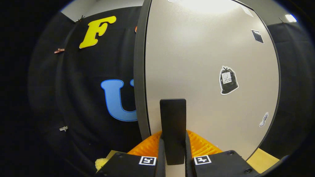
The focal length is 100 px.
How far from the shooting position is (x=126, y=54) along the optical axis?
22.31 inches

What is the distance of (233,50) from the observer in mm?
152

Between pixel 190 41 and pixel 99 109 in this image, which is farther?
pixel 99 109

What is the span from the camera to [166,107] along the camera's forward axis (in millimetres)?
122

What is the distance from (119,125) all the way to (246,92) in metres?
0.658

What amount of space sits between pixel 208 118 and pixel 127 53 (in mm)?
580

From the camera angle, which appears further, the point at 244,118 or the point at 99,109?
the point at 99,109

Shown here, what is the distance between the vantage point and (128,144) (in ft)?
1.926

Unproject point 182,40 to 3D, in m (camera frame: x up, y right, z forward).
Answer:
(0.100, 0.042, 0.160)

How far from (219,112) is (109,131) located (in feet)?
2.179

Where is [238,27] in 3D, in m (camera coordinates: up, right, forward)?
(0.177, 0.188, 0.141)

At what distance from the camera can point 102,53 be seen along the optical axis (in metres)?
0.551

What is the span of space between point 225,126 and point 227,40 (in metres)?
0.210

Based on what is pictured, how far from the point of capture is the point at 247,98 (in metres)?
0.153

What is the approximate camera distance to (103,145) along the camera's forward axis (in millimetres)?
567

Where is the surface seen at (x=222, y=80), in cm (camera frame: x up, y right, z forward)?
(1.8, 11.7, 15.7)

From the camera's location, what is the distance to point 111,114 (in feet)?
1.865

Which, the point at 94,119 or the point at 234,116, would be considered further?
the point at 94,119

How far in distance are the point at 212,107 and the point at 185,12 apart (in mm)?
236

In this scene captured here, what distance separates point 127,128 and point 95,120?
22.8 cm

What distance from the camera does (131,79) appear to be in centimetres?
57.8
